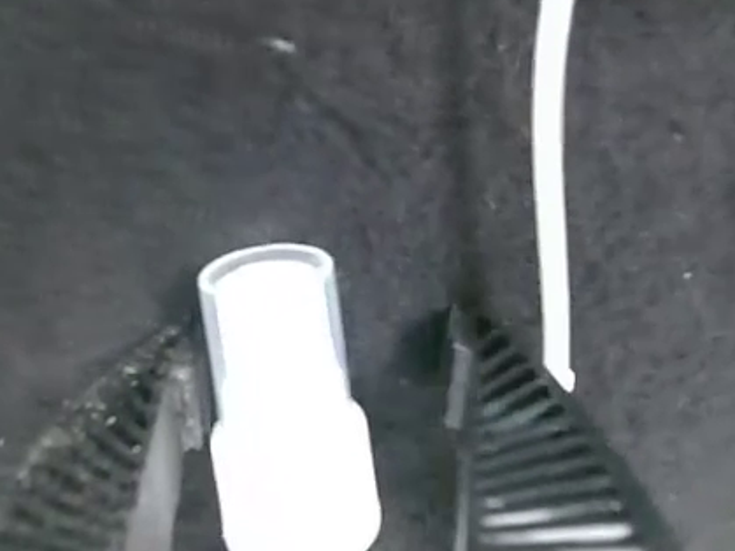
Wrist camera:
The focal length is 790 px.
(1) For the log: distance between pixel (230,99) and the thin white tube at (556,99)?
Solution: ~4.4 cm
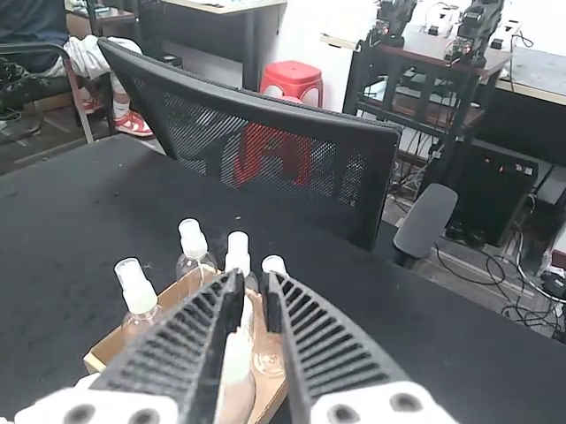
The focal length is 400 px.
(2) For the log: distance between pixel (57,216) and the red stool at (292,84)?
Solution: ~141.5 cm
